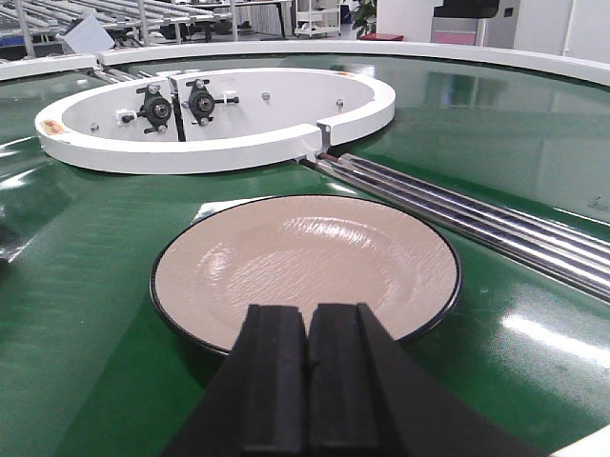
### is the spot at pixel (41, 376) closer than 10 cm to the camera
No

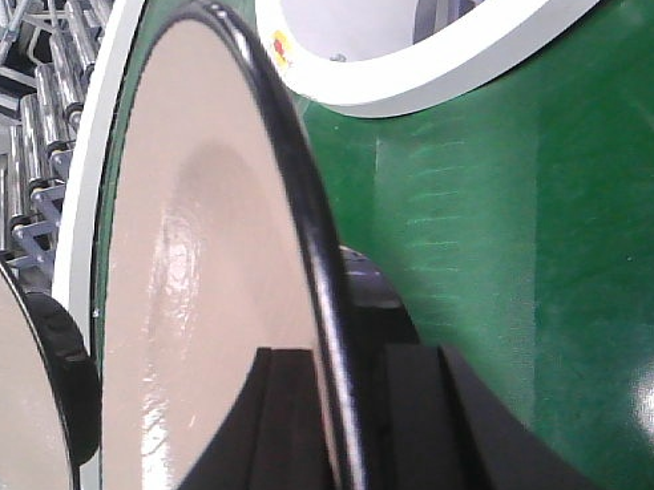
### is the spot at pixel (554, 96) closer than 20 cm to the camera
No

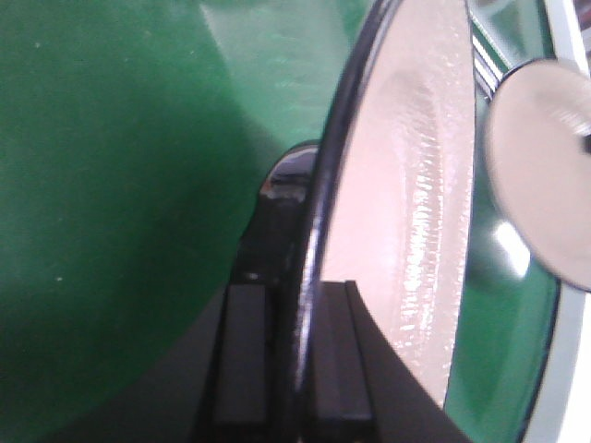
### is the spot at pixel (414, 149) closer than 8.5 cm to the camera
No

